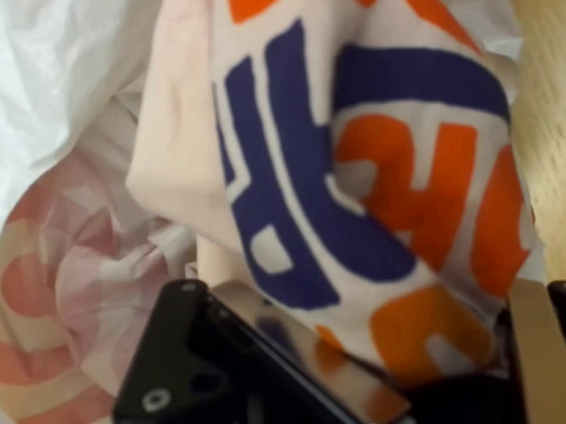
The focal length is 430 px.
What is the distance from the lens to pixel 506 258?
100 mm

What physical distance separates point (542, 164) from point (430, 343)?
0.17 metres

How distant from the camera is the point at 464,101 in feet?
0.29

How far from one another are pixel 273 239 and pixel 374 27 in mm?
47

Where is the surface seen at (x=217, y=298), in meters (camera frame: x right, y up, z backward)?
(-0.017, -0.022, -0.111)

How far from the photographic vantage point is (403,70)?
8.7 cm

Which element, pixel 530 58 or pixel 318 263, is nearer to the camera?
pixel 318 263

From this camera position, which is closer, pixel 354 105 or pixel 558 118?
pixel 354 105

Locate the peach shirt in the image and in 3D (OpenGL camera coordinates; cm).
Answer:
(300, 194), at (0.3, 0.3, -8.3)

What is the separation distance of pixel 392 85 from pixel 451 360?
0.06 meters

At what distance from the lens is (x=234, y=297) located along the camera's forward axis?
111 millimetres

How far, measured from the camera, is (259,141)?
0.280ft

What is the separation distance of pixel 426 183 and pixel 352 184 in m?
0.02

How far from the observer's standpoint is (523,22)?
0.21 metres

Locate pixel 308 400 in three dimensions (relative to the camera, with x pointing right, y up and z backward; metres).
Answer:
(0.005, -0.035, -0.080)

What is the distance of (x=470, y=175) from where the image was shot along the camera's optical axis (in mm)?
92

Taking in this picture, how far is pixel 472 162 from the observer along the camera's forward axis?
0.299 feet
